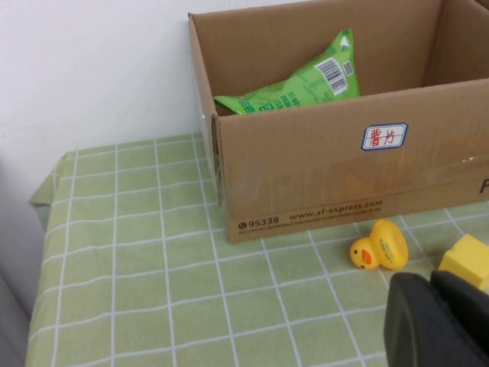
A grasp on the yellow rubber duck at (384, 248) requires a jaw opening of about 1.9 inches.
